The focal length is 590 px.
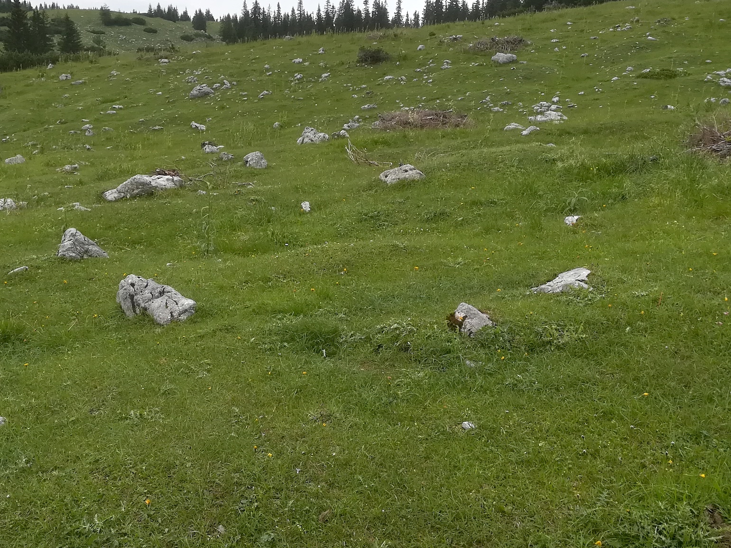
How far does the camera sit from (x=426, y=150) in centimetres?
2102

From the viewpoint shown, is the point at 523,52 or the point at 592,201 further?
the point at 523,52

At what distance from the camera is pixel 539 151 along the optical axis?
725 inches

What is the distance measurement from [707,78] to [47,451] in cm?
2928

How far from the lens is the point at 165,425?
24.7 ft

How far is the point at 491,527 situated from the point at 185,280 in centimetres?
805

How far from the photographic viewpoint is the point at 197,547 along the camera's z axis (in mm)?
5904

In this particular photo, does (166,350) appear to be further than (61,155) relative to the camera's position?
No

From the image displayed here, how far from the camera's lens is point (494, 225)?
48.3 feet

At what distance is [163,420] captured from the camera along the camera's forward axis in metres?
7.62

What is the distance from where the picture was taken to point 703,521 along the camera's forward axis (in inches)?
238

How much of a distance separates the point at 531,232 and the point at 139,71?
120ft

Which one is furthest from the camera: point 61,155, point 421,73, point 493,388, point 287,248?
point 421,73

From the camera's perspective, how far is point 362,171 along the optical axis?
65.2 ft

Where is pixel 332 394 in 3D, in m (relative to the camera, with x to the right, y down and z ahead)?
(-0.47, 1.61, 8.20)

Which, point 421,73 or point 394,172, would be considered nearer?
point 394,172

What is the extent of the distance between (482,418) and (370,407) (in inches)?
54.4

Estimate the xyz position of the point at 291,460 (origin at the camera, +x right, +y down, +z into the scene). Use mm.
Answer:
(-868, 2115, 6954)

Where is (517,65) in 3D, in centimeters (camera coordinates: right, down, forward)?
(832, -1163, 3294)

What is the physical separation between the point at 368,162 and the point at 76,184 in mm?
10629

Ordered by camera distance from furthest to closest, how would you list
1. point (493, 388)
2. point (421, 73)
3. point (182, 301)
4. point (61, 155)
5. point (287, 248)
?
point (421, 73) > point (61, 155) > point (287, 248) > point (182, 301) > point (493, 388)

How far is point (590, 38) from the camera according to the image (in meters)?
36.1

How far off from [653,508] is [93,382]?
23.5 ft
